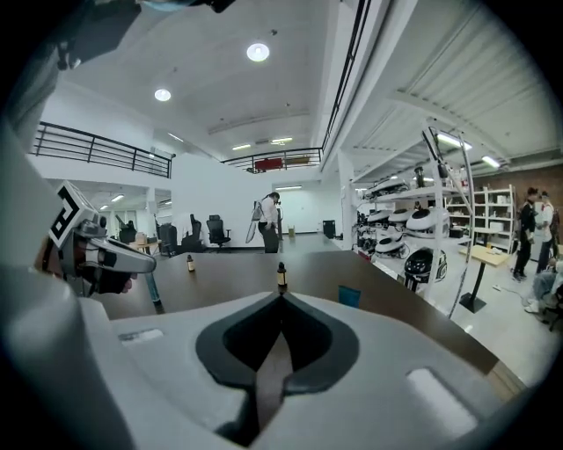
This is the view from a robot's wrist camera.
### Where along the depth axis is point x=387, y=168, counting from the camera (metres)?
It's 1.424 m away.

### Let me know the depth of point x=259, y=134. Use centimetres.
Roughly 650.3 cm.

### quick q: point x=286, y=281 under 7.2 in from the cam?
No.

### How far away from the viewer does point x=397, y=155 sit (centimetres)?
97.7 cm, roughly.

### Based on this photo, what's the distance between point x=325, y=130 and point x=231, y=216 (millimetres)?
roughly 5507 mm

